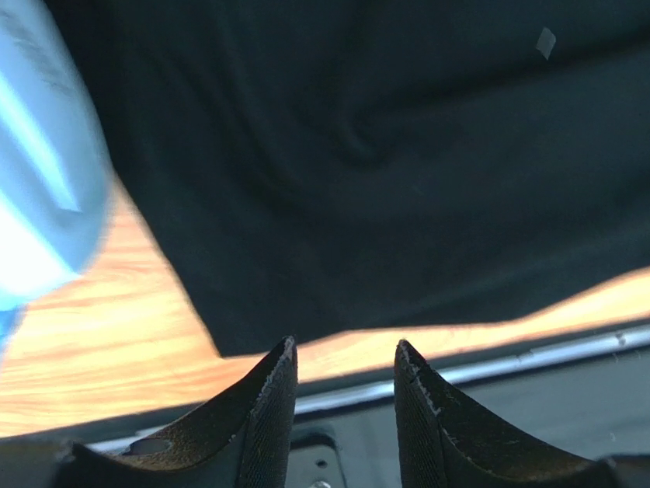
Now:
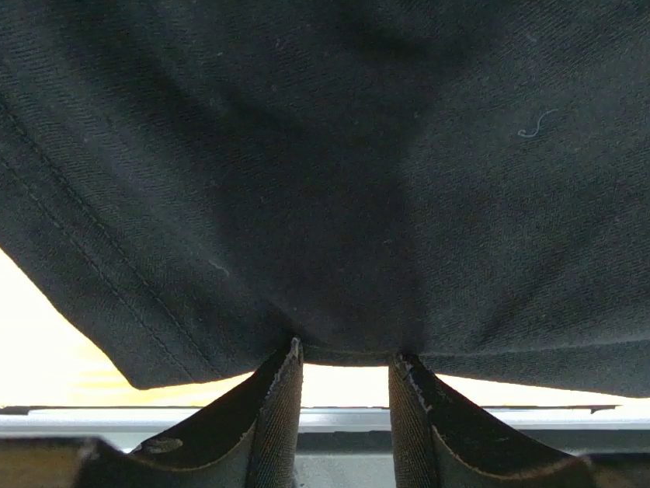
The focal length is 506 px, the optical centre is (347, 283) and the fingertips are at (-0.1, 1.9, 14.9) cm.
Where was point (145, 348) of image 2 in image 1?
[233, 333]
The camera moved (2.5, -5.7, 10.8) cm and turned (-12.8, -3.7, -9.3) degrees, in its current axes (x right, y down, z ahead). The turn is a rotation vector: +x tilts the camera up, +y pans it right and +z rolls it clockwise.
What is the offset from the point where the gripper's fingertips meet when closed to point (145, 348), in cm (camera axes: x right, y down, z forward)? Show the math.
In image 1: (233, 333)
Lens distortion: small
Corrected for the turn = (233, 333) rotated by (12.8, 3.7, 9.3) degrees = (269, 204)
Shift in y = 204 − 348 = -144 px
Pixels from centre = 204 − 283 = -79 px
Depth = (focal length × move down − pixels from centre × move ahead) / shift = (506 × (-5.7) − (-79) × 10.8) / (-144) = (-2884.2 − (-853.2)) / (-144) = -2031 / (-144) = 14.1 cm
Right of the camera = (x − centre x) × depth / focal length = (145 − 347) × 14.1 / 506 = -5.6 cm
Down from the camera = (y − centre y) × depth / focal length = (348 − 283) × 14.1 / 506 = 1.8 cm
From the fingertips = (right, down, depth) − fingertips = (-5.6, 1.8, 14.1) − (-0.1, 1.9, 14.9) = (-5.5, -0.1, -0.8) cm
Is that point where the fingertips would close? no
